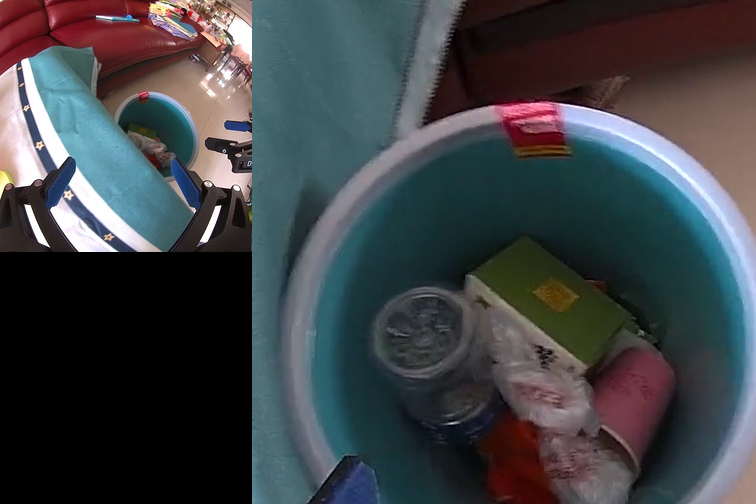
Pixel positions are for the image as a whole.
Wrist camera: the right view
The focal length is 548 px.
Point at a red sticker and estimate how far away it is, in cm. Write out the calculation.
Location: (535, 128)
Edge pixels: (504, 133), (564, 128)
Size in the image = sqrt((564 - 504)**2 + (133 - 128)**2) = 60 px
Real size ~ 3.1 cm
Depth = focal length * real size / size in the image = 548 * 3.1 / 60 = 28.3 cm
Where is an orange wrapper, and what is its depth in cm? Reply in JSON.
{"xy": [517, 468], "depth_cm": 37.2}
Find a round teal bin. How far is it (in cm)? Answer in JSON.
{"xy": [719, 239], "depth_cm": 24.8}
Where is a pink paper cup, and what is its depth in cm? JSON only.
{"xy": [634, 390], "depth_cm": 36.5}
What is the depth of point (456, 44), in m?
0.481
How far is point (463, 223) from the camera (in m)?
0.327
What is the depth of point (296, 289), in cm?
23.9
